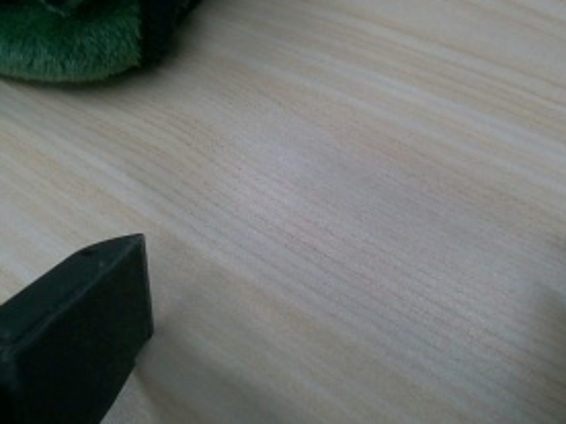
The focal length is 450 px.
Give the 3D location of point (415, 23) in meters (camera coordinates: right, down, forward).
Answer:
(0.042, -0.060, 0.138)

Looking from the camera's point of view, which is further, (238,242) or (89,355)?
(238,242)

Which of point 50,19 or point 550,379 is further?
point 50,19

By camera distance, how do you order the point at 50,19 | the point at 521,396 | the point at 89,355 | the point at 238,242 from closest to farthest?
the point at 89,355, the point at 521,396, the point at 238,242, the point at 50,19

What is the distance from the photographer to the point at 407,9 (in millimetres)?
141

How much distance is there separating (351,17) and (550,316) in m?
0.105

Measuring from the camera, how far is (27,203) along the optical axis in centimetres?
11.8

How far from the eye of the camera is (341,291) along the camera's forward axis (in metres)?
0.100

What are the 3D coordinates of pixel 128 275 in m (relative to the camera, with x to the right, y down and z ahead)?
(-0.025, 0.010, 0.075)

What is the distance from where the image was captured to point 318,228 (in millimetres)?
108

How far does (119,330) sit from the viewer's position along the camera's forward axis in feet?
0.243

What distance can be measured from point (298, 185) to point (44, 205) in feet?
0.211

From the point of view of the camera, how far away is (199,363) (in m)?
0.096

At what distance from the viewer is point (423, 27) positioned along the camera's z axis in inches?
5.40

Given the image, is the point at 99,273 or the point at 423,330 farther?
the point at 423,330

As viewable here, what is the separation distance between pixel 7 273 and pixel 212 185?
5.1 centimetres

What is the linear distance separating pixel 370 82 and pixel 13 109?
0.102m

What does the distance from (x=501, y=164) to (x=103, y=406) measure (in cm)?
10.3

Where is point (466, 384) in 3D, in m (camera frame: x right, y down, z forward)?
(0.038, 0.036, 0.089)

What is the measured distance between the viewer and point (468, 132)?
11.8 centimetres

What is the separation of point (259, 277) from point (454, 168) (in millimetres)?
57

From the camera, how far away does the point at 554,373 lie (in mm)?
88

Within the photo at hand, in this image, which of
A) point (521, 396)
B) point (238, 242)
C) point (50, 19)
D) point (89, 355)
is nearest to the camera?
point (89, 355)
